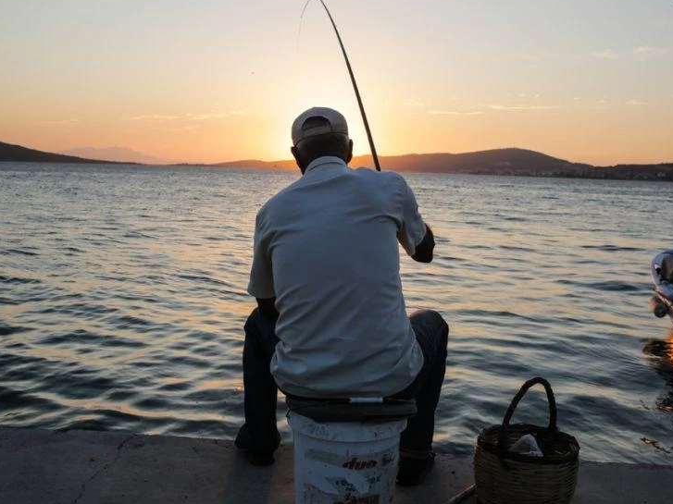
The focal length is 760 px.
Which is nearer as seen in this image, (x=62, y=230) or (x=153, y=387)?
(x=153, y=387)

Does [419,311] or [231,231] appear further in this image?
[231,231]

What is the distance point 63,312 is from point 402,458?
837 cm

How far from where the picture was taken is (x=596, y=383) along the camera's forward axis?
8461 millimetres

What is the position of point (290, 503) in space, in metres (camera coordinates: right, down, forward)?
(-0.21, 1.16, 3.52)

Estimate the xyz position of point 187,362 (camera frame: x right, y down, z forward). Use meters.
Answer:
(-1.64, 1.22, 8.35)

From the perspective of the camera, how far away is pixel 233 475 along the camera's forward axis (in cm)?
383

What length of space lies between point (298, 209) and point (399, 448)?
1.28m

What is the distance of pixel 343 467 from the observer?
3160 mm

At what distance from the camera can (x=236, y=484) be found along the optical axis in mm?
3732

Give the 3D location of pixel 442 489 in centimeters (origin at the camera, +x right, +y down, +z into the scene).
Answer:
(52, 117, 375)

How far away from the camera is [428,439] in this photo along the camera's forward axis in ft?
12.6

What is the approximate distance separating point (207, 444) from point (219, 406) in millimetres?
2670

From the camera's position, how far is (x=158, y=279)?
14.5 meters

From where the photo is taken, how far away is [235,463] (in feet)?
13.1

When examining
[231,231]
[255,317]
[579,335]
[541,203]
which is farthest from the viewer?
[541,203]

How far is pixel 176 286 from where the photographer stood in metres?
13.8

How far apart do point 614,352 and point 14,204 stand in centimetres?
3228

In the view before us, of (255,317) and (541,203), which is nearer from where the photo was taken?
(255,317)

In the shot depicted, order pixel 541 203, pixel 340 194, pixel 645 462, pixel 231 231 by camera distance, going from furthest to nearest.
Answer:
pixel 541 203, pixel 231 231, pixel 645 462, pixel 340 194

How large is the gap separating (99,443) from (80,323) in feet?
21.2

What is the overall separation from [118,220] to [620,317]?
2245 centimetres

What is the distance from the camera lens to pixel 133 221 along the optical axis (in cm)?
3028
